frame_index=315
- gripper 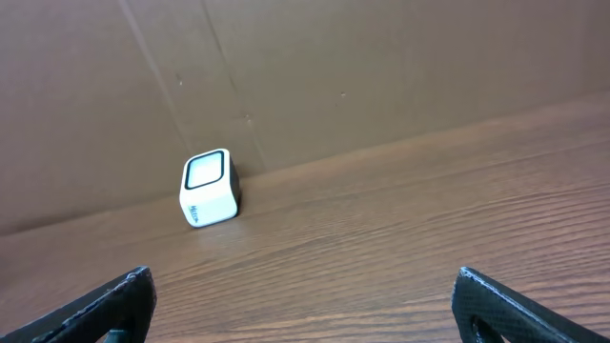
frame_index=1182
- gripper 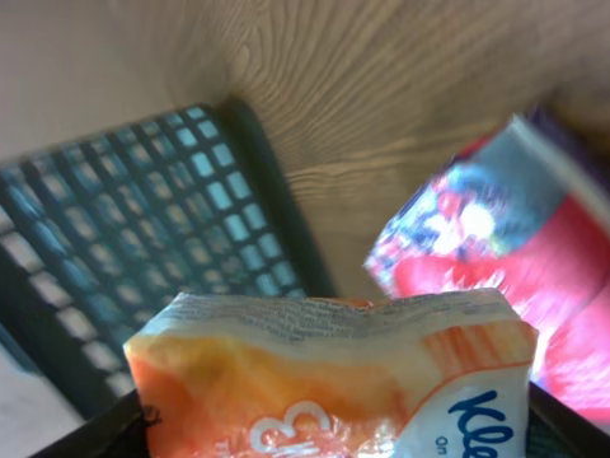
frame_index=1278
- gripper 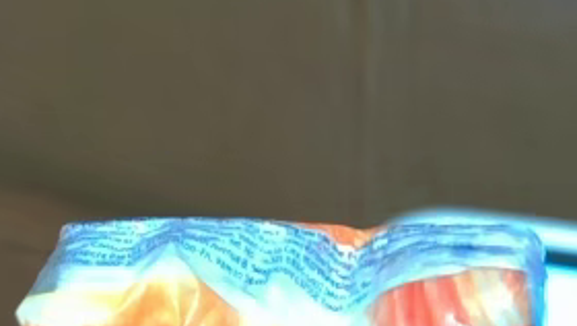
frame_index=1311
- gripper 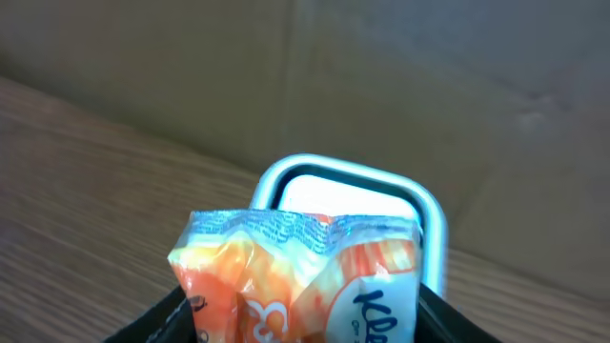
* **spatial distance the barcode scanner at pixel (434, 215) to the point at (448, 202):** 9.9 centimetres
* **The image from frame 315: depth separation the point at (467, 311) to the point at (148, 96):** 52.8 centimetres
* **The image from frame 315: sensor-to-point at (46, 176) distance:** 72.3 centimetres
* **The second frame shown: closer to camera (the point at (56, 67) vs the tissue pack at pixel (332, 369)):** The tissue pack at pixel (332, 369)
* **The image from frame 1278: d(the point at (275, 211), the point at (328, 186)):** 3.2 centimetres
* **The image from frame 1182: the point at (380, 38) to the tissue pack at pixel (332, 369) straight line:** 20.9 centimetres
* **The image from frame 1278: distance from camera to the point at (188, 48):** 26.6 centimetres
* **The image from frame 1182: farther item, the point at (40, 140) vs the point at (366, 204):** The point at (40, 140)
